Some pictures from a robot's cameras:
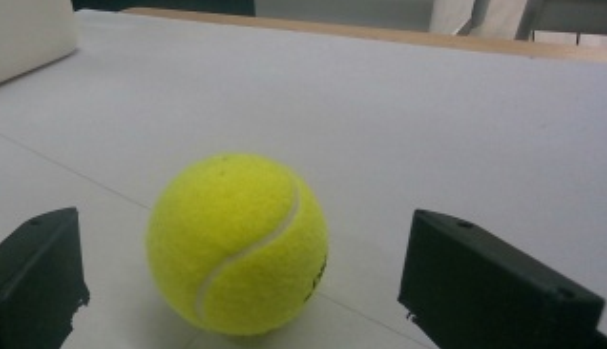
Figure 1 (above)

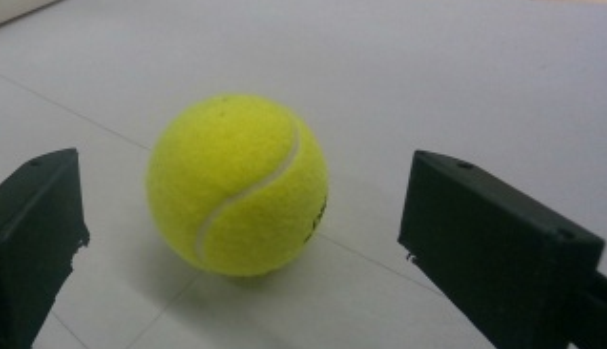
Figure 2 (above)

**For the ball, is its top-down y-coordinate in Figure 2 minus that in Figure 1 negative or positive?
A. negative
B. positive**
A

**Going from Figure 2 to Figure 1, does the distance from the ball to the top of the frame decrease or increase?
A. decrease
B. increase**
B

